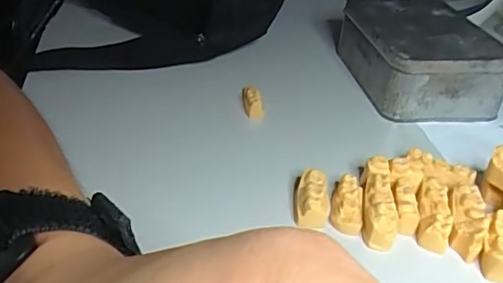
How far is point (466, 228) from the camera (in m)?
0.269
